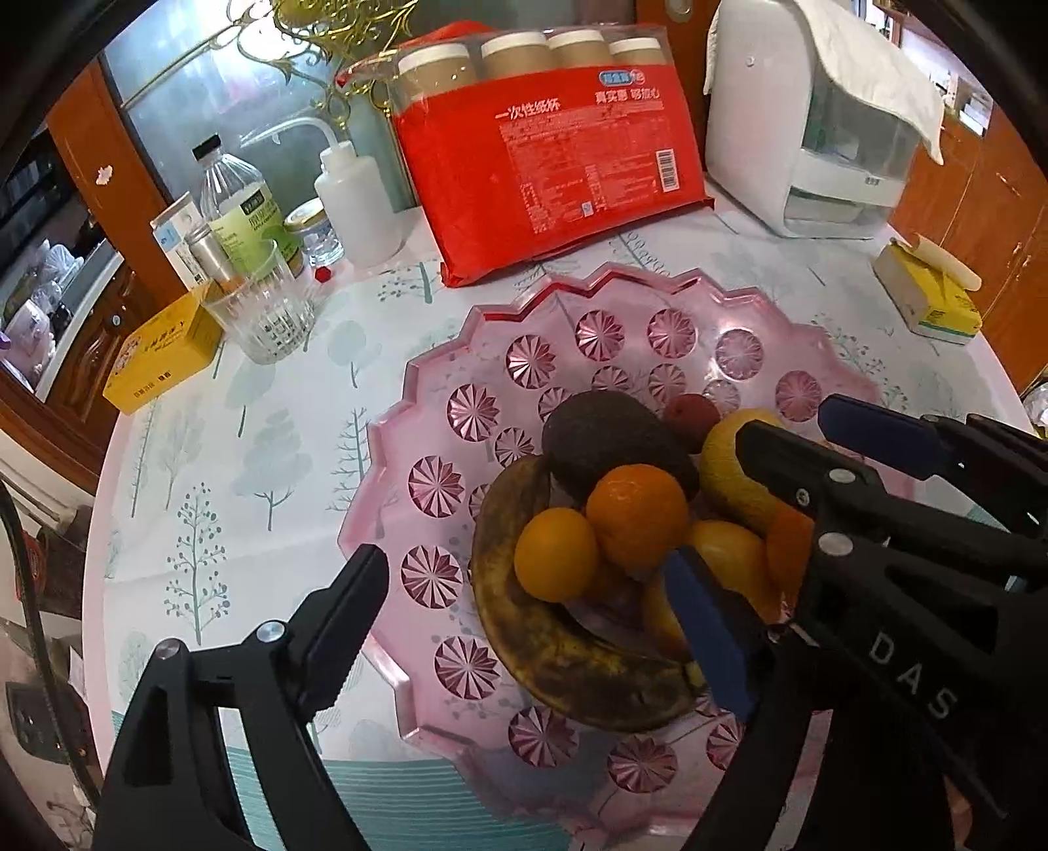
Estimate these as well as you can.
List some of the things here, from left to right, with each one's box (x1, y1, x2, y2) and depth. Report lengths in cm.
clear plastic bottle: [193, 135, 303, 276], 26.1 cm
drinking glass: [202, 240, 315, 365], 27.5 cm
small glass jar: [284, 198, 344, 268], 31.9 cm
white squeeze bottle: [314, 141, 404, 268], 28.2 cm
pink plastic fruit bowl: [339, 264, 880, 848], 20.4 cm
brown banana: [471, 456, 704, 733], 12.5 cm
orange fruit: [514, 508, 599, 603], 13.9 cm
dark green avocado: [542, 391, 700, 504], 17.7 cm
orange fruit: [586, 464, 689, 581], 14.0 cm
orange fruit: [641, 571, 692, 662], 14.3 cm
orange fruit: [687, 520, 781, 623], 13.2 cm

